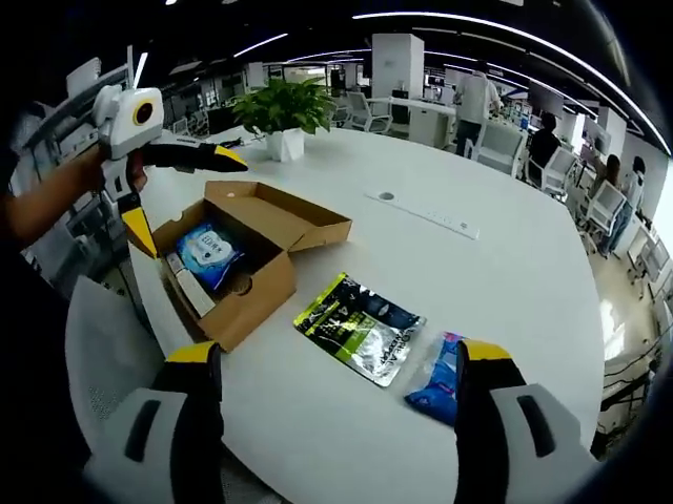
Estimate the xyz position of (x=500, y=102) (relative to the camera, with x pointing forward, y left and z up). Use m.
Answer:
(1.518, -1.771, 1.598)

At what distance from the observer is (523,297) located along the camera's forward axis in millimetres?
307

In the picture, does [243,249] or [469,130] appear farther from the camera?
[469,130]

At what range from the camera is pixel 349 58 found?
4.707 metres

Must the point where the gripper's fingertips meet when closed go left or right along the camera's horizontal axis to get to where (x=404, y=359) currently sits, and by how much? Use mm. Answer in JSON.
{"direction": "right", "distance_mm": 78}

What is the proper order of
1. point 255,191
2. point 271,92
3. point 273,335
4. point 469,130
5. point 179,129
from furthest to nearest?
point 179,129 → point 469,130 → point 271,92 → point 255,191 → point 273,335

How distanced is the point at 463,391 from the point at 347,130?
1271mm

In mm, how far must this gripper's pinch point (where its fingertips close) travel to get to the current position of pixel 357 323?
183

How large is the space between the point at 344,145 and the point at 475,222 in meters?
0.661

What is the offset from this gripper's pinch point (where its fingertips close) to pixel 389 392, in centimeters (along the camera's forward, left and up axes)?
(10.3, -5.4, -12.6)

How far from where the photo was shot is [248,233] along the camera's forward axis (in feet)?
1.139

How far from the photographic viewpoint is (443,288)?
0.345 metres

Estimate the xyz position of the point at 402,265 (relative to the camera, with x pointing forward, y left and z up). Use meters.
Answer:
(0.388, -0.116, -0.030)

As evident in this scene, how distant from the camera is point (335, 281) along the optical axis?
1.160ft

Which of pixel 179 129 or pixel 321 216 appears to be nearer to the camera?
pixel 321 216

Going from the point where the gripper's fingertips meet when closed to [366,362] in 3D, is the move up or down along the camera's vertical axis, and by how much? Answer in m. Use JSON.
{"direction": "down", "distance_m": 0.095}

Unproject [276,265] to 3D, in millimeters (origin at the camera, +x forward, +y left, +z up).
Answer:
(286, 82, -22)

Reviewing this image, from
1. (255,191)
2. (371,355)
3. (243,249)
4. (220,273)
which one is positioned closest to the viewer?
(371,355)

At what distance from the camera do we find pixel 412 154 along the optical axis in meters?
0.814

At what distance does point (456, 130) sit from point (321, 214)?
2707mm

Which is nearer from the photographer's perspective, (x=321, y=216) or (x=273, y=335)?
(x=273, y=335)

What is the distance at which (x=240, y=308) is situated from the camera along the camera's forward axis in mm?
256

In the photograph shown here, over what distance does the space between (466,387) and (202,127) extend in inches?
272.63

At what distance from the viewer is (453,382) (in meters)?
0.187

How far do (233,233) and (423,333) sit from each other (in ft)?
1.221

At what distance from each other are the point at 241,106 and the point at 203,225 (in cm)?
49.7

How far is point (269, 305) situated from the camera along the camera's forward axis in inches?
12.05
